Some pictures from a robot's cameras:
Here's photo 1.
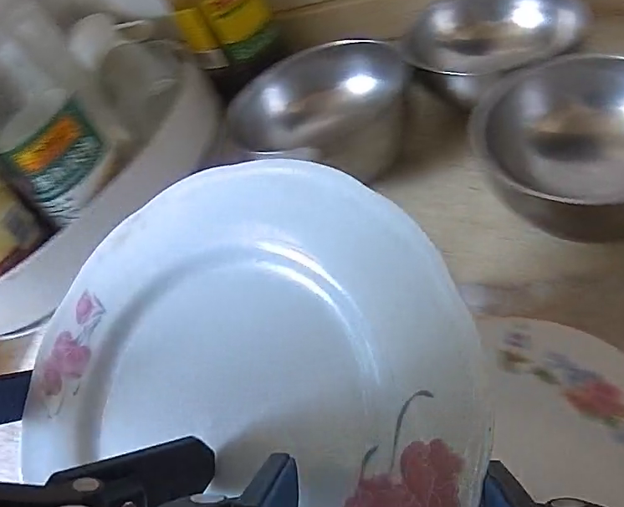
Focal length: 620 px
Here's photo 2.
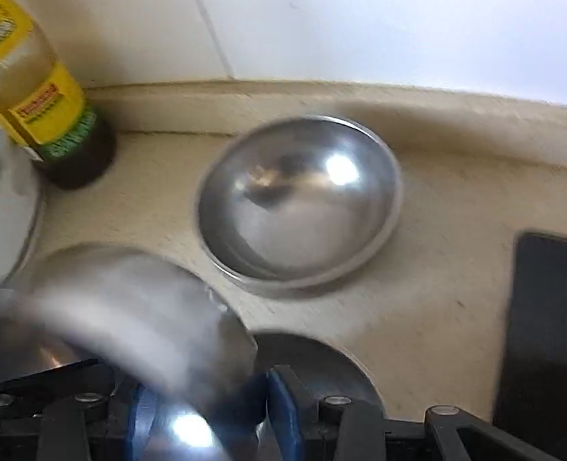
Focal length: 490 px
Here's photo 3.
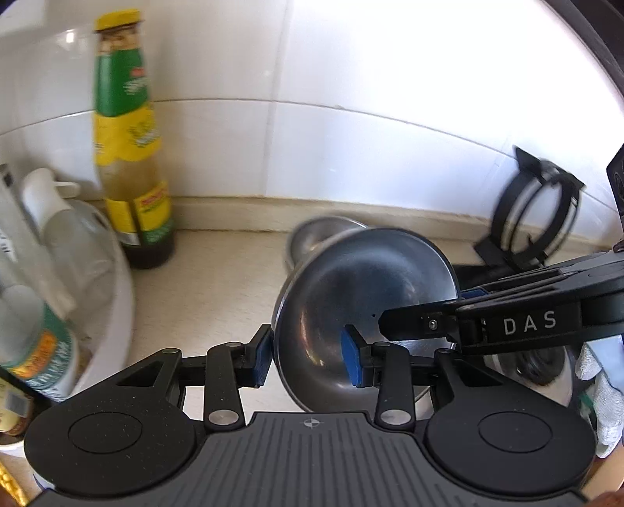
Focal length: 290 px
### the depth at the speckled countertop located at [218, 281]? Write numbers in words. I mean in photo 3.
twenty-nine centimetres

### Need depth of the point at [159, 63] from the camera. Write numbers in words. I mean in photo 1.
forty-five centimetres

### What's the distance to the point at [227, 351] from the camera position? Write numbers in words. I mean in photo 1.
seventeen centimetres

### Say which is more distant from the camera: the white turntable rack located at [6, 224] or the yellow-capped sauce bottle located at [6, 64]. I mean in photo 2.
the white turntable rack

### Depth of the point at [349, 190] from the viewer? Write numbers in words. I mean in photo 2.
twenty-nine centimetres

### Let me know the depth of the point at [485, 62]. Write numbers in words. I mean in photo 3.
twenty-three centimetres

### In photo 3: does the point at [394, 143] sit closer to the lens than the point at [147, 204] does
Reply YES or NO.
NO

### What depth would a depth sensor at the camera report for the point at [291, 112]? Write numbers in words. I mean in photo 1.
thirty-nine centimetres

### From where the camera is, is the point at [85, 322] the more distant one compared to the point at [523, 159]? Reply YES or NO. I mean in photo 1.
NO

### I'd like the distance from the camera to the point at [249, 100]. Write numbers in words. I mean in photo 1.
thirty-nine centimetres

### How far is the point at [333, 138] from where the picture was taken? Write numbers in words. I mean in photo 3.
twenty-nine centimetres

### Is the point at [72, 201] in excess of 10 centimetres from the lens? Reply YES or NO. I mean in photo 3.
YES

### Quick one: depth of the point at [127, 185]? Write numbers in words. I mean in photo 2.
thirty-seven centimetres

